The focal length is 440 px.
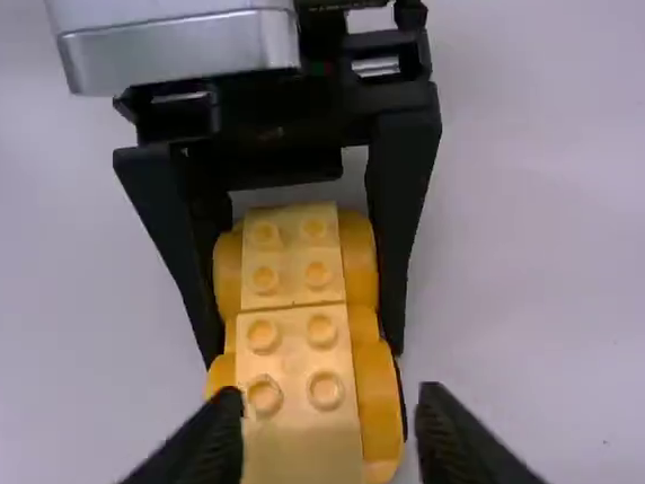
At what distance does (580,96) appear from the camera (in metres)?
0.24

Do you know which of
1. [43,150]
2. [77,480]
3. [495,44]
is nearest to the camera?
[77,480]

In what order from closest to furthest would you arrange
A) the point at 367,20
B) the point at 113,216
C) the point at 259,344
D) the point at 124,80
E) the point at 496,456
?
the point at 496,456, the point at 124,80, the point at 259,344, the point at 113,216, the point at 367,20

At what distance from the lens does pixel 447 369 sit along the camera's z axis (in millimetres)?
160

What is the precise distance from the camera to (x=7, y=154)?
0.24m

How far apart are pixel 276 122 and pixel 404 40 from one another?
45 mm

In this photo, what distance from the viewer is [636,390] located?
15.1cm

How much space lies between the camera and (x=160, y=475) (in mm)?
59

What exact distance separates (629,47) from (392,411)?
27.2cm

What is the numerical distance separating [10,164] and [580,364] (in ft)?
0.94

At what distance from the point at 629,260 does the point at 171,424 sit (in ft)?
0.63

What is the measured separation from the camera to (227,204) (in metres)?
0.17

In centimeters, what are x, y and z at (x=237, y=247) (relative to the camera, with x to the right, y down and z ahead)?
(-2.7, 0.2, 14.4)

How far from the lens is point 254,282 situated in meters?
0.14

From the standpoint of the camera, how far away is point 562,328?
0.543 ft

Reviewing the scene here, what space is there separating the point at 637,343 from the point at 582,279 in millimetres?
30

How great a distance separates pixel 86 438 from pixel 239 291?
0.263ft

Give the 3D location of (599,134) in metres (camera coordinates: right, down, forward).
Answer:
(0.141, -0.055, 0.222)

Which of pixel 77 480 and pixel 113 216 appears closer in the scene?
pixel 77 480

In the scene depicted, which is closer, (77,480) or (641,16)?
(77,480)

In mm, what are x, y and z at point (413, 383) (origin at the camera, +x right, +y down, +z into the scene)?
(33, 51, 158)

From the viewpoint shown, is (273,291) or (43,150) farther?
(43,150)

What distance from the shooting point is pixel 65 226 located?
0.689ft
